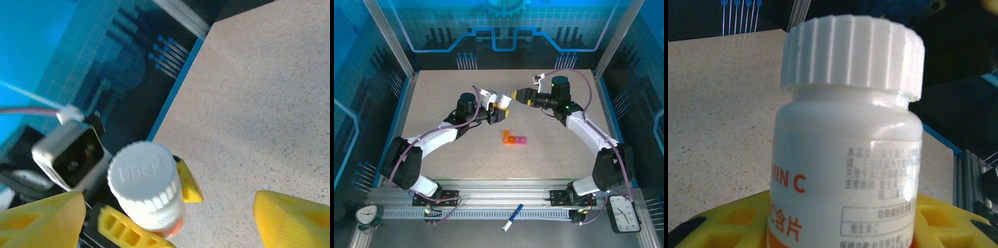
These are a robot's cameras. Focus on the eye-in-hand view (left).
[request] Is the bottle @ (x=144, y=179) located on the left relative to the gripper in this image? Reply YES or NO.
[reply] YES
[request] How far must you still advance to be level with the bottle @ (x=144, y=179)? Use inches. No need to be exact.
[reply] Approx. 1in
